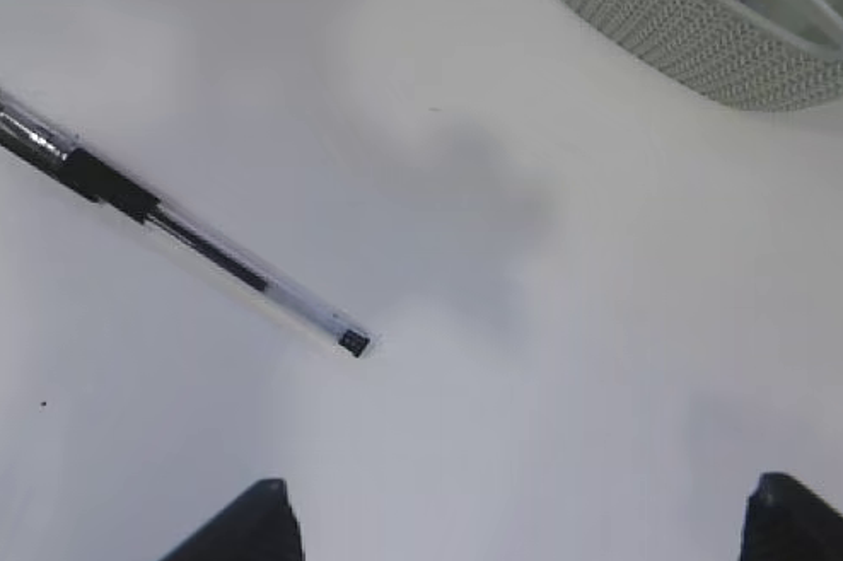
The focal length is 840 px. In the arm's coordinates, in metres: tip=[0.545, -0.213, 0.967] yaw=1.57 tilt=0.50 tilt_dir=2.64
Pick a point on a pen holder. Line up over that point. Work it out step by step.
Pen holder: pixel (833, 24)
Where the gripper would land: (379, 400)
Gap right in the image ≈ 0.123 m
Gap up in the image ≈ 0.114 m
Image right, in the arm's axes = (cos(yaw), sin(yaw)) = (cos(1.57), sin(1.57)) = (0.001, 1.000)
Image up, in the arm's axes = (-sin(yaw), cos(yaw)) = (-1.000, 0.001)
Move = gap right × image right + gap up × image up = 0.123 × (0.001, 1.000) + 0.114 × (-1.000, 0.001) = (-0.114, 0.123) m
Goal = tip + move = (0.545, -0.213) + (-0.114, 0.123) = (0.431, -0.090) m
Distance to move = √((-0.114)² + 0.123²) = 0.168 m
Lined up already (within 0.02 m)? 0.168 ≥ 0.02, so no
